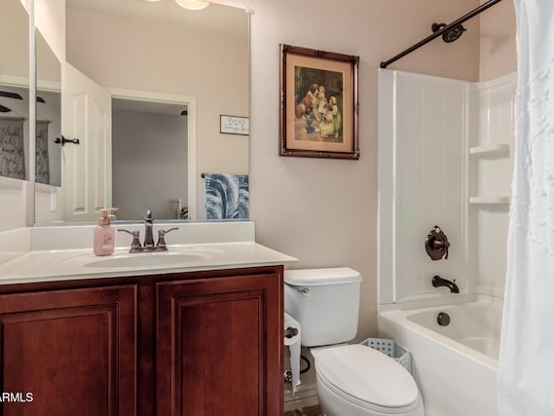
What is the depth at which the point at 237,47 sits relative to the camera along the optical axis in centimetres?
171

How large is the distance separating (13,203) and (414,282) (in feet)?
6.83

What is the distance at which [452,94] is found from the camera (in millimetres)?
2207

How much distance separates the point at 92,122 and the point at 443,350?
76.1 inches

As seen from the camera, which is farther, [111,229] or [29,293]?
[111,229]

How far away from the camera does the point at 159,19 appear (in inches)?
62.6

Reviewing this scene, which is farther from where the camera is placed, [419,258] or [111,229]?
[419,258]

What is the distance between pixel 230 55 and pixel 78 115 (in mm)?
774

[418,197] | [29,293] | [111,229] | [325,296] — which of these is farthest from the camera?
[418,197]

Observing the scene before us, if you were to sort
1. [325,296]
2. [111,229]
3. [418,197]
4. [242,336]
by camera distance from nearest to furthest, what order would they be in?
[242,336]
[111,229]
[325,296]
[418,197]

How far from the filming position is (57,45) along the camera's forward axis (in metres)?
1.49

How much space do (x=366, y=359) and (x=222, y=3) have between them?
1840 millimetres

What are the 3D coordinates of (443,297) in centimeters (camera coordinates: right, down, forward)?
(107, 58, 217)

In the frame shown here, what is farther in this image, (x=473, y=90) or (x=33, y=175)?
(x=473, y=90)

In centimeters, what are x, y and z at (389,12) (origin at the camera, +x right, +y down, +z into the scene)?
(68, -119, 204)

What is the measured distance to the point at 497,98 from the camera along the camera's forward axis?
87.0 inches

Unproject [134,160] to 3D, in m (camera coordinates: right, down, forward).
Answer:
(-0.67, -0.22, 1.57)

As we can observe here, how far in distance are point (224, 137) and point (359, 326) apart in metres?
1.33

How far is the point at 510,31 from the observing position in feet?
7.11

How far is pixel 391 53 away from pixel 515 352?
1713 mm

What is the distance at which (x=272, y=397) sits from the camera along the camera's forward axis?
1175mm

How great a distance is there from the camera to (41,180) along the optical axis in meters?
1.46

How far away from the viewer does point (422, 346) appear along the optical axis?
1690 mm
